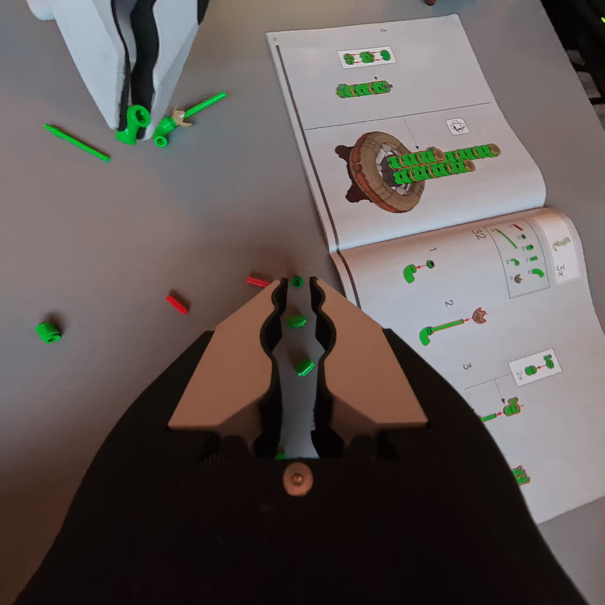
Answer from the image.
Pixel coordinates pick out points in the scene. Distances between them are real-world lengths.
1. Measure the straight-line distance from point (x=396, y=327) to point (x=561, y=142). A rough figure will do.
Approximately 22 centimetres.
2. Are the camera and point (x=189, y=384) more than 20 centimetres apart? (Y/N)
N.
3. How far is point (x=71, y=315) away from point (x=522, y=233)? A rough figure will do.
Approximately 30 centimetres.
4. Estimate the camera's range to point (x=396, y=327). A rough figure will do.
Approximately 17 centimetres.
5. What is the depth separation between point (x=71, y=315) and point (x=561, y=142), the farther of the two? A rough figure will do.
Approximately 6 centimetres.
